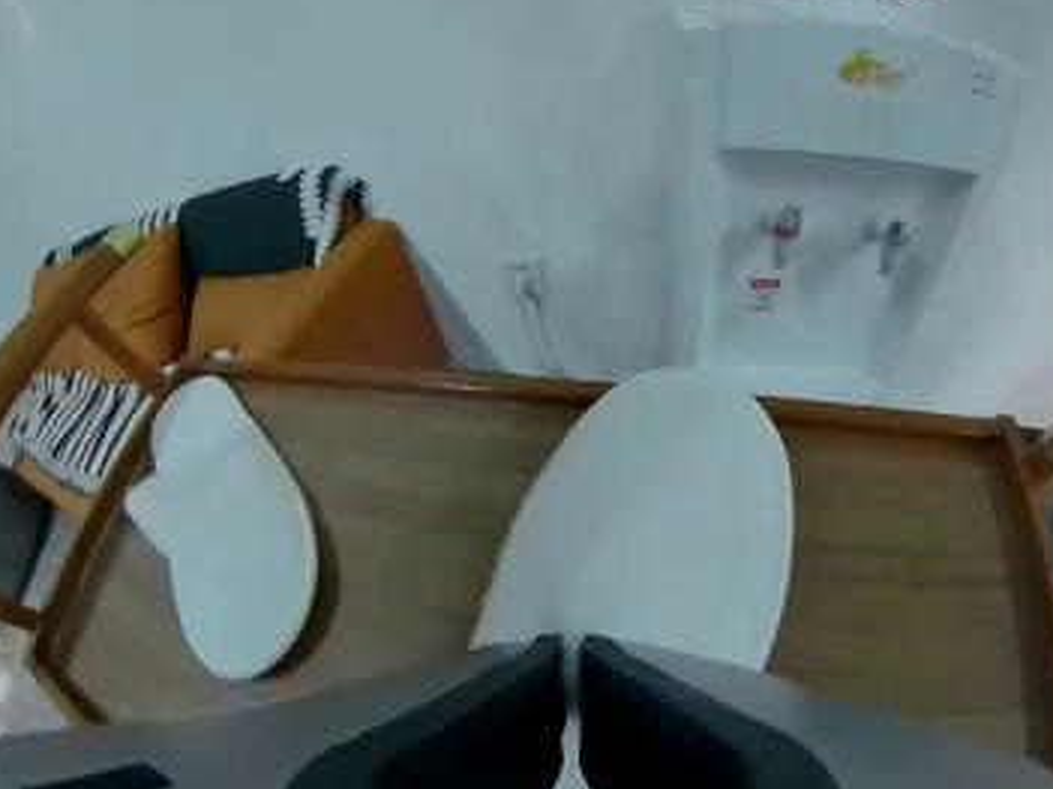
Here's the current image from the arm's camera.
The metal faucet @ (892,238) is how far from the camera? 354 mm
